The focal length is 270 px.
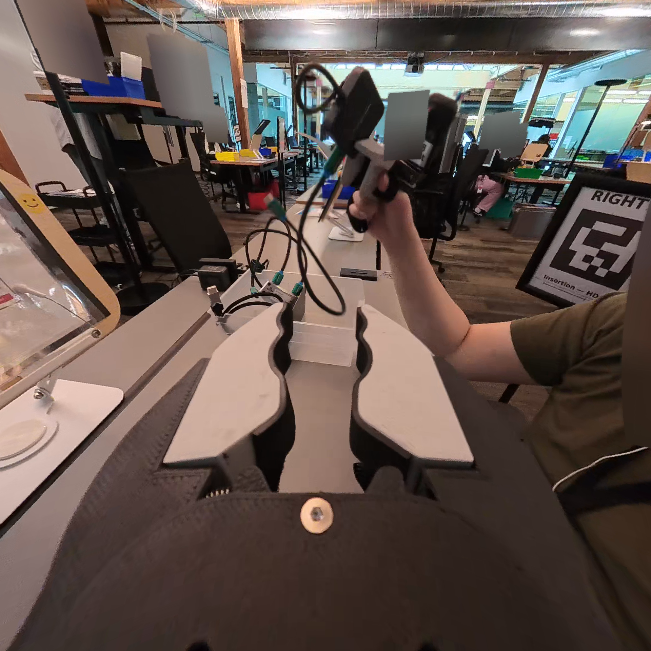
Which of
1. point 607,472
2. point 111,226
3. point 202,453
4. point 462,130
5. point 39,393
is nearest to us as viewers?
point 202,453

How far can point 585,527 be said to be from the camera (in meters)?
0.29

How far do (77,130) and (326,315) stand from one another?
1821mm

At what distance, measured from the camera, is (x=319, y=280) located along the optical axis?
0.67 m

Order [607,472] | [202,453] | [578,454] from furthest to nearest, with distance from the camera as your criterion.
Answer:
[578,454], [607,472], [202,453]

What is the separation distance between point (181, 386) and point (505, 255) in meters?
3.82

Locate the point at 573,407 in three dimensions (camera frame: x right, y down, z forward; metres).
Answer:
(0.324, 0.107, 0.357)

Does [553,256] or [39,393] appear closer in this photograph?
[39,393]

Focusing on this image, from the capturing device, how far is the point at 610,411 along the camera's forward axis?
319mm

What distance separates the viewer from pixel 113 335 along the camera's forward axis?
0.60 metres

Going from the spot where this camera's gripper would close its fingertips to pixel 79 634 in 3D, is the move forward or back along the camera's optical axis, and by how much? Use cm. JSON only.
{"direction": "back", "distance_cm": 10.7}

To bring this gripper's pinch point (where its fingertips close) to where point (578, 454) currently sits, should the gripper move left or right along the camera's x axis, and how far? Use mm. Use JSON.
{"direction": "right", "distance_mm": 304}

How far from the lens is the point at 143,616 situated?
1.52 inches

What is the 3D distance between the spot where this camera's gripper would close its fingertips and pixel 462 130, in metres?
2.06

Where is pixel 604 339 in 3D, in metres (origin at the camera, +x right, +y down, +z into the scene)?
(0.343, 0.017, 0.336)

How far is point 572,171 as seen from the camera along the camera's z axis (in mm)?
4480

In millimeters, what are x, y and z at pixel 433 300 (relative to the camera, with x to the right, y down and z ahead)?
(185, -42, 467)

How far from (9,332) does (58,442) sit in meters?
0.18

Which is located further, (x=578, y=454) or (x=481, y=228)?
(x=481, y=228)

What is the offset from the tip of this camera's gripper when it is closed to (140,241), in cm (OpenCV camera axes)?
(-161.0, -72.4, 223.9)

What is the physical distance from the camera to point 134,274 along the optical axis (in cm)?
190.9

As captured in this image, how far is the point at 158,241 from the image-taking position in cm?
305.0

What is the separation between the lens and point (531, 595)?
0.04 m

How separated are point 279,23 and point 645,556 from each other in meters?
7.12

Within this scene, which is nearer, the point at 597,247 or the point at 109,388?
the point at 109,388

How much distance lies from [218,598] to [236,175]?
4.89m

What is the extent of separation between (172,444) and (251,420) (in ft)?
0.06
